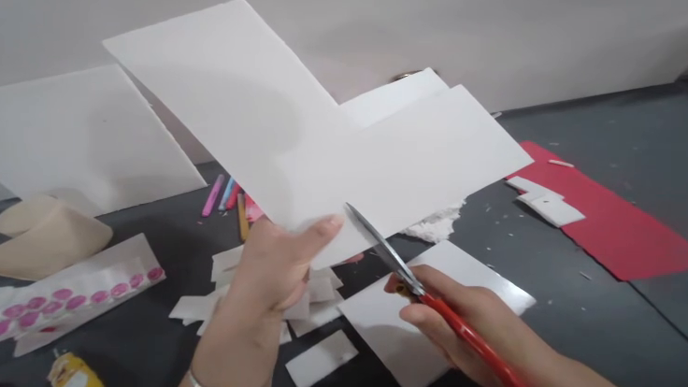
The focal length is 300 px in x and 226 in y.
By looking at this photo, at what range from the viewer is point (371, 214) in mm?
265

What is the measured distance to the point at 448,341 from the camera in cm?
22.2

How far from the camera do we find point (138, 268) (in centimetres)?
41.9

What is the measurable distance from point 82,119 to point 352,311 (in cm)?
51.3

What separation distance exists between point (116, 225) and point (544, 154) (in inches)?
29.10

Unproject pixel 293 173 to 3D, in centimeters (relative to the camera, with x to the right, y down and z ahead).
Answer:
(-4.4, -2.3, 25.5)

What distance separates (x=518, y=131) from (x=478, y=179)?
15.49 inches

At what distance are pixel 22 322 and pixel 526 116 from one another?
0.86 m

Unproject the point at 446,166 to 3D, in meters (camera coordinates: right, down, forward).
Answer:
(0.089, -0.032, 0.276)

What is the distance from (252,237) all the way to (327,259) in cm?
6.5

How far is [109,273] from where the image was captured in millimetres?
407

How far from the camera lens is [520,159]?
0.952 ft

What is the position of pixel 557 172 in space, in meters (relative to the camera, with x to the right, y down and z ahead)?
(0.320, -0.045, 0.493)

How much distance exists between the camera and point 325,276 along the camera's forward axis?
1.291 ft

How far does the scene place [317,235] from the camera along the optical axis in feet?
0.78

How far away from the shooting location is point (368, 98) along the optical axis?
0.27m

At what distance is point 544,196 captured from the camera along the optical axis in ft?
1.48
